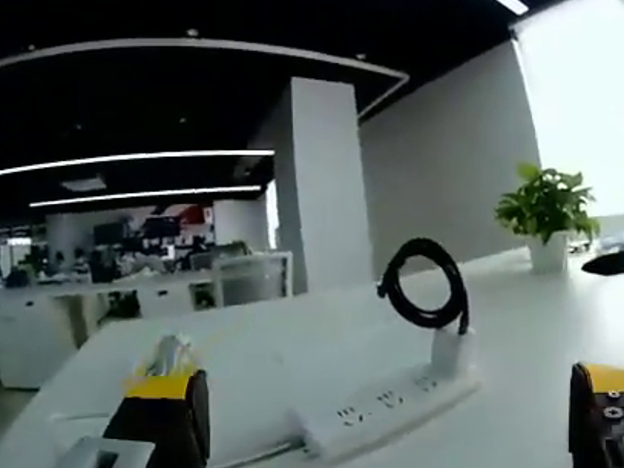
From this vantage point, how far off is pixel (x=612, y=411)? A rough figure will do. 5 cm
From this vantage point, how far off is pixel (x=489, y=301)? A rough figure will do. 65 cm
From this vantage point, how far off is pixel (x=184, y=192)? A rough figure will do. 531 cm
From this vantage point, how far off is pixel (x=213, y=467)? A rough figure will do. 22 cm
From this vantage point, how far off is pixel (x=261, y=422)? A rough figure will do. 31 cm
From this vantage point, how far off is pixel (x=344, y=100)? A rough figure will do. 312 cm
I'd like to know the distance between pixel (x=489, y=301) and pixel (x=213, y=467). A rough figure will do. 66 cm
